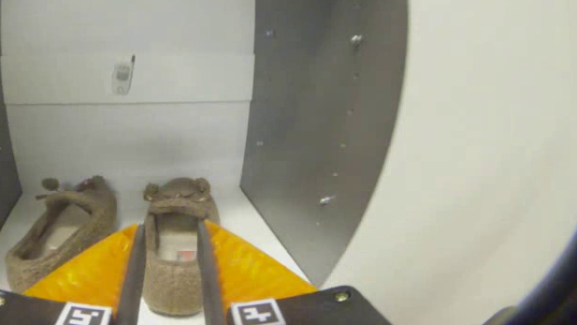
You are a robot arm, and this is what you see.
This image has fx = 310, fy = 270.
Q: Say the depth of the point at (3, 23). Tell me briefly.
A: Somewhere near 20.6 cm.
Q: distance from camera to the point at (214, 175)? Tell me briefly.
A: Close to 43.8 cm.
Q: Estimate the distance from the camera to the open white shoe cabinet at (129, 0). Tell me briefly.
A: Estimated at 27.9 cm.
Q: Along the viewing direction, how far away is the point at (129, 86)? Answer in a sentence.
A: It's 32.1 cm away.
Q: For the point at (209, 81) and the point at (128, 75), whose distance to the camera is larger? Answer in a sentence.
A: The point at (209, 81) is the more distant one.
